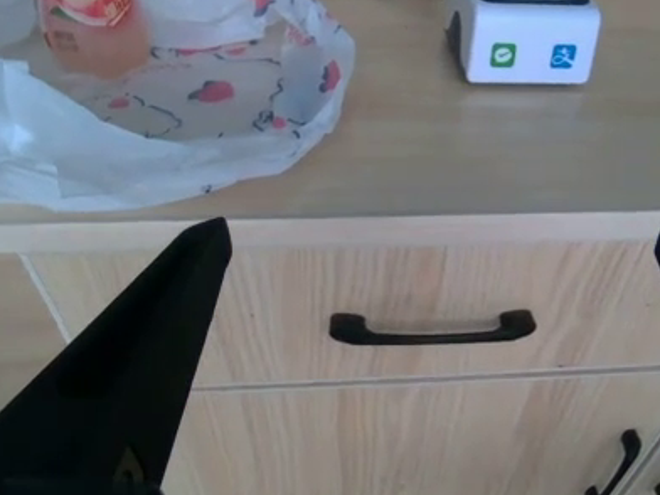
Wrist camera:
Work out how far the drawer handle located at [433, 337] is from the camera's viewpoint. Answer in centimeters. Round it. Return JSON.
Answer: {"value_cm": 33}
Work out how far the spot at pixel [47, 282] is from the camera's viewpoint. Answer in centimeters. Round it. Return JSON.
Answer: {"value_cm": 32}
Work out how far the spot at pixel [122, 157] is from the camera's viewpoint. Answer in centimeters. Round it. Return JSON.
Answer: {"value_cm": 26}
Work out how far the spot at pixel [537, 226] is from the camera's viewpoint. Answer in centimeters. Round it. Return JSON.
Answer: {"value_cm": 27}
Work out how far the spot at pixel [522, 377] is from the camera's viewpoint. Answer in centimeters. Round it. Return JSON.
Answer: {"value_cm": 37}
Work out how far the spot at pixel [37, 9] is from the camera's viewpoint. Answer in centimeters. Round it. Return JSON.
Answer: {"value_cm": 38}
